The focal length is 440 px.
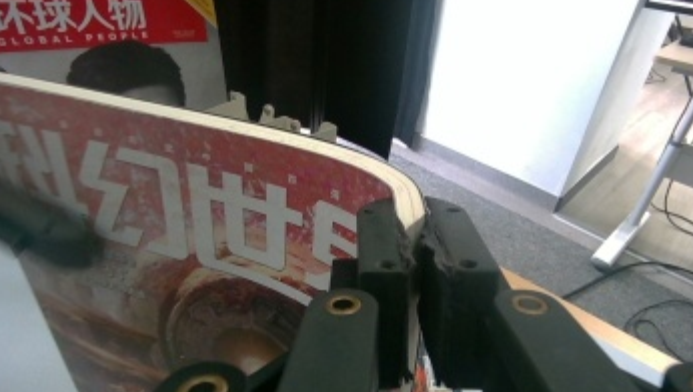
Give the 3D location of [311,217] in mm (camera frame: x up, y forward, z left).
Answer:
(-7, 146, 11)

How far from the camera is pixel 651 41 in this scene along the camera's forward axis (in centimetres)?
165.4

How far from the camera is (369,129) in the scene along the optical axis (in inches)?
65.55

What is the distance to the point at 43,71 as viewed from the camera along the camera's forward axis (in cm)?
41.8

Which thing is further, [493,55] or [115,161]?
[493,55]

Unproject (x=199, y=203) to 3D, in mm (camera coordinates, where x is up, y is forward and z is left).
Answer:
(-3, 162, 54)

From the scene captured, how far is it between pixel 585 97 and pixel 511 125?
304 millimetres

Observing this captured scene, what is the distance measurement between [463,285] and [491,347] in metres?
0.01

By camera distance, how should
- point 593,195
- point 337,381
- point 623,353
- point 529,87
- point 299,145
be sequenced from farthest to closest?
1. point 593,195
2. point 529,87
3. point 623,353
4. point 299,145
5. point 337,381

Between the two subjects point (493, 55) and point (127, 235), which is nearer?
point (127, 235)

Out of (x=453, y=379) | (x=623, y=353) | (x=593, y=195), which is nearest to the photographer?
(x=453, y=379)

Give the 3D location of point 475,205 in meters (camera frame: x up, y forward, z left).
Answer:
(-0.039, 1.807, -0.546)

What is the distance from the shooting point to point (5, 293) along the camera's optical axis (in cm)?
44.1

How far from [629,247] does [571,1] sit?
947 mm

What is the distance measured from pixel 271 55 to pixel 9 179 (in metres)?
1.33

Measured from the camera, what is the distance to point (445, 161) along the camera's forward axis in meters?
2.07

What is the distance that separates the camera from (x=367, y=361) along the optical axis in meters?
0.06

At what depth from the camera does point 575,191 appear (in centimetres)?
189.3

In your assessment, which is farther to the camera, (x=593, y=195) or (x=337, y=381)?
(x=593, y=195)

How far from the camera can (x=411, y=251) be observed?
0.09 meters

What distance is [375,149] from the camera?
5.544 ft

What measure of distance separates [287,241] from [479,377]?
93 mm

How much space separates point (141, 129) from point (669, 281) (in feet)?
6.07
